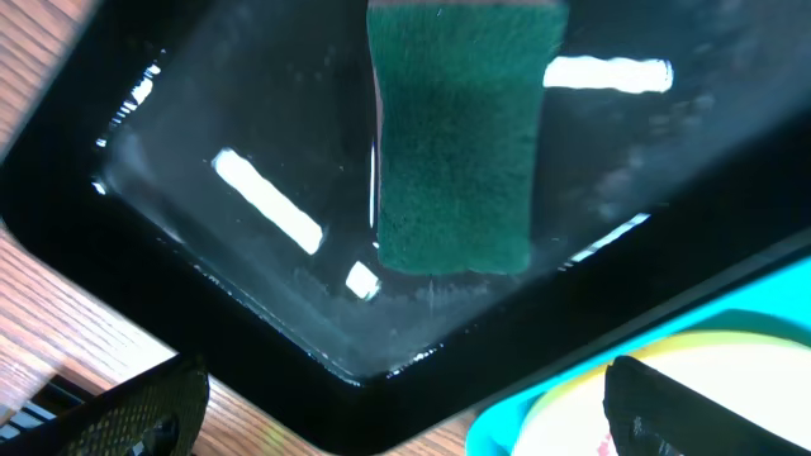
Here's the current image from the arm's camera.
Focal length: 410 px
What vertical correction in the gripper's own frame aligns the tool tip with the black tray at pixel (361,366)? Down: 89 millimetres.
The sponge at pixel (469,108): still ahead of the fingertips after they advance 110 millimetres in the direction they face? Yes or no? No.
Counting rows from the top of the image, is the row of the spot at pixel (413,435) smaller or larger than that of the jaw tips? Larger.
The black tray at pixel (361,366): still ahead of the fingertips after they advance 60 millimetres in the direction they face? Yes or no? Yes.
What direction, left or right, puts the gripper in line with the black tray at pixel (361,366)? left
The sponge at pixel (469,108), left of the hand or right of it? right
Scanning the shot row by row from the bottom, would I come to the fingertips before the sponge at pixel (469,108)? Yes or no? Yes.
